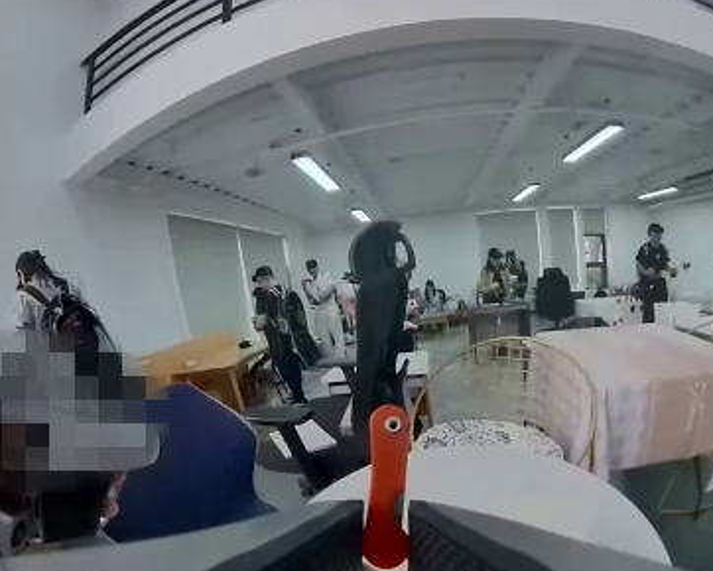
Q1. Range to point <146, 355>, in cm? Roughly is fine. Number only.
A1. 269

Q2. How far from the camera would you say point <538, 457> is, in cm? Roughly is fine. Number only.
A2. 37

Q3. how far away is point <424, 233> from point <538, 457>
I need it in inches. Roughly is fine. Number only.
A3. 202

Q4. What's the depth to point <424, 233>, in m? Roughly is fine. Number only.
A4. 5.27

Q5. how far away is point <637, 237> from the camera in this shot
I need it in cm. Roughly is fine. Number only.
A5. 428

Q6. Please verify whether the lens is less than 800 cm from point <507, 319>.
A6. yes

